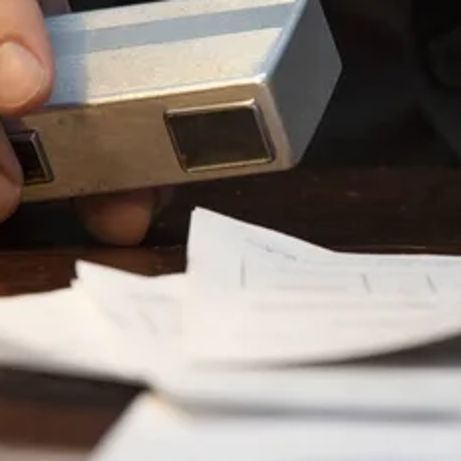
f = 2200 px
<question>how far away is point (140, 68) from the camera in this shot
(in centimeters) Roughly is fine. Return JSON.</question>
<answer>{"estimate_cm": 53}</answer>
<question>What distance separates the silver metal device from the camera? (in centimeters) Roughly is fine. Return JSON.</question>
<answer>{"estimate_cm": 51}</answer>
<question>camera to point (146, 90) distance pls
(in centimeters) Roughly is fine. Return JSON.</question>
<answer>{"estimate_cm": 52}</answer>
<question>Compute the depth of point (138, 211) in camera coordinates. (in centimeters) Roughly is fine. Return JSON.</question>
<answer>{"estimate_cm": 56}</answer>
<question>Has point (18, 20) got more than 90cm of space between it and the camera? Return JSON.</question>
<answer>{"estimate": false}</answer>
